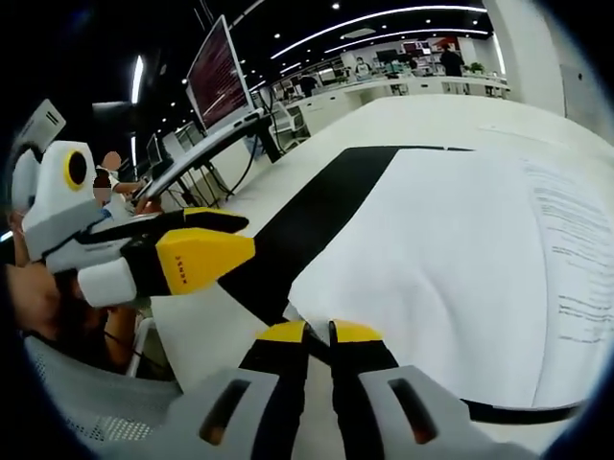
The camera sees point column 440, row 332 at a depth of 8.9 centimetres.
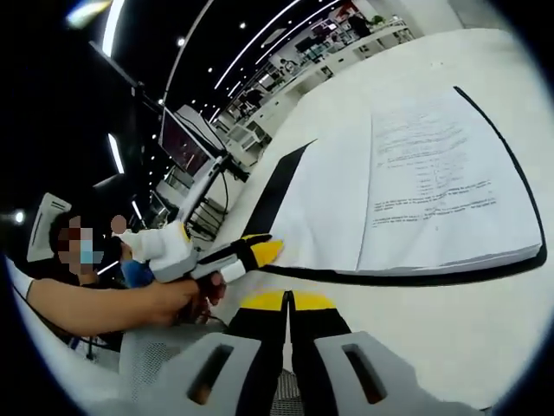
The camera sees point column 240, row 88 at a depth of 475.8 centimetres.
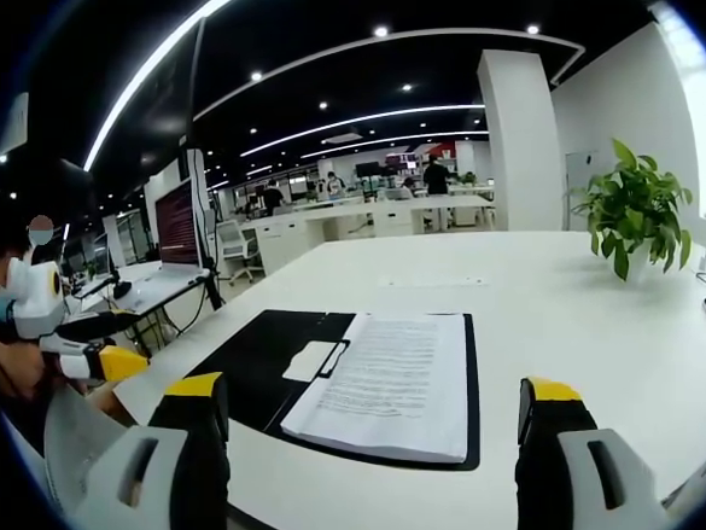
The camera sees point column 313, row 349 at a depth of 43.4 centimetres.
